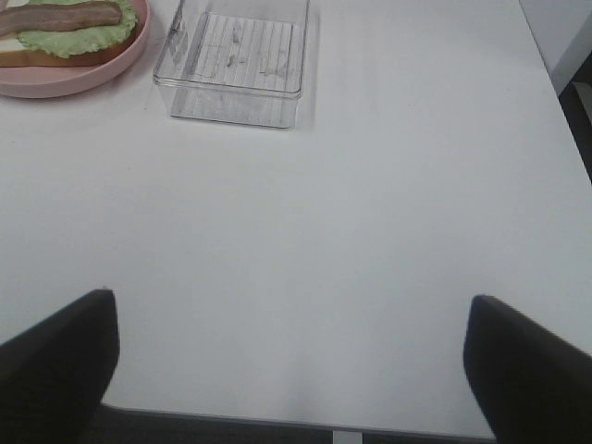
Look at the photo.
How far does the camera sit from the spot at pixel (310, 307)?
approximately 34.3 cm
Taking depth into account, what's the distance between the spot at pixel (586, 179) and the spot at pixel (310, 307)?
approximately 29.4 cm
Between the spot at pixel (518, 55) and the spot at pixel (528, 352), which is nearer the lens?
the spot at pixel (528, 352)
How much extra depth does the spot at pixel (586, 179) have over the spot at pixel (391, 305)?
approximately 8.7 cm
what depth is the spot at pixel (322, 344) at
approximately 32.8 cm
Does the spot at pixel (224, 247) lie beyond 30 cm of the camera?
yes
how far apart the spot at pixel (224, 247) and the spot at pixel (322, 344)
approximately 10.7 cm
